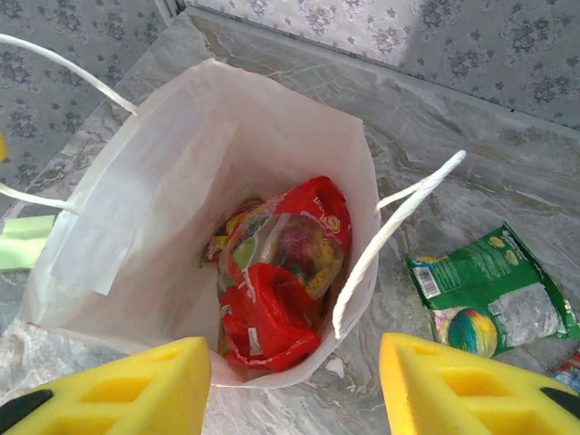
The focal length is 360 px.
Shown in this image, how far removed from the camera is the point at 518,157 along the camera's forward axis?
18.54 inches

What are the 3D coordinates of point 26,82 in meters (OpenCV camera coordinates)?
(-0.402, -0.207, 0.532)

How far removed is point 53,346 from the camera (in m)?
0.443

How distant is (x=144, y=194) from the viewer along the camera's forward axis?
10.18 inches

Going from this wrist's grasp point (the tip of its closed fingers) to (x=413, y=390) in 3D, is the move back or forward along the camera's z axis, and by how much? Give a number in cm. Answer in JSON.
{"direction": "back", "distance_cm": 2.3}

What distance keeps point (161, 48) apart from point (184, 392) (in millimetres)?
679

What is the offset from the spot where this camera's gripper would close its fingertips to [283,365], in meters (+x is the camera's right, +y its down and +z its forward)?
(-0.007, 0.072, 0.163)

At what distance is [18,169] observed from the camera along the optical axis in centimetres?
57.5

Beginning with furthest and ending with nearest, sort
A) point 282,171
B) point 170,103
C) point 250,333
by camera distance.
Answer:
point 282,171
point 250,333
point 170,103

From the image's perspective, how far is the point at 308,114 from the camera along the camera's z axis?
24.3 centimetres

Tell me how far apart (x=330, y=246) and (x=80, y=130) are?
0.501 metres

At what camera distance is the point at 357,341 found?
407mm

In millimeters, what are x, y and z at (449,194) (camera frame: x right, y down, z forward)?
(208, -31, 461)

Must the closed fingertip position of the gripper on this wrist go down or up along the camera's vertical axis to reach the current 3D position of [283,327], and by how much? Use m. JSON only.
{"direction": "down", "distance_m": 0.041}

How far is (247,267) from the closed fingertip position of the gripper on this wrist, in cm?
17.7

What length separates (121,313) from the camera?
0.261 meters

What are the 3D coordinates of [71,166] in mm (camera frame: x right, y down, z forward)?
(-343, -81, 547)

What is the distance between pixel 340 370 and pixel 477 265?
0.190 m

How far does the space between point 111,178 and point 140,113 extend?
0.159 ft

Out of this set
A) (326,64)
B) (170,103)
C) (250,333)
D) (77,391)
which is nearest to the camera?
(77,391)

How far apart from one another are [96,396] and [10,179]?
66.3 centimetres

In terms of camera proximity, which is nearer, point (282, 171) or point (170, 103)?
point (170, 103)

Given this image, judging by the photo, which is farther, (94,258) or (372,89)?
(372,89)

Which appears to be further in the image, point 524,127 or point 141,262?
point 524,127

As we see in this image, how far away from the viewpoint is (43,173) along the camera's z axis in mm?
548

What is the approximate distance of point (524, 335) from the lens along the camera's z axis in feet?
1.184

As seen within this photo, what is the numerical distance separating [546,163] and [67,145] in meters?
0.707
